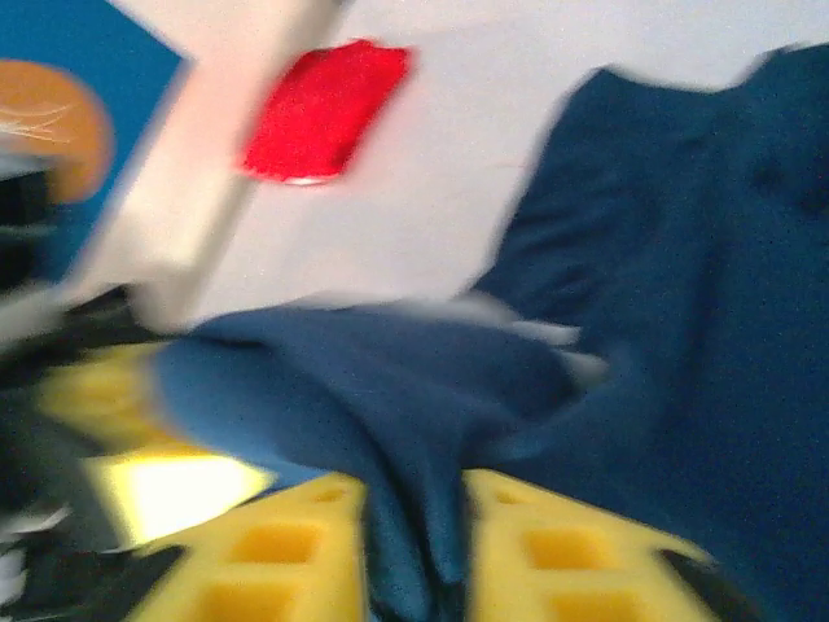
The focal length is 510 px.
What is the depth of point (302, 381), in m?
0.149
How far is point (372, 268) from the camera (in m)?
0.487
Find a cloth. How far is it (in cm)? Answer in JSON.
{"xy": [320, 109], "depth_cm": 59.6}
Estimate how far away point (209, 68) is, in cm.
68.8
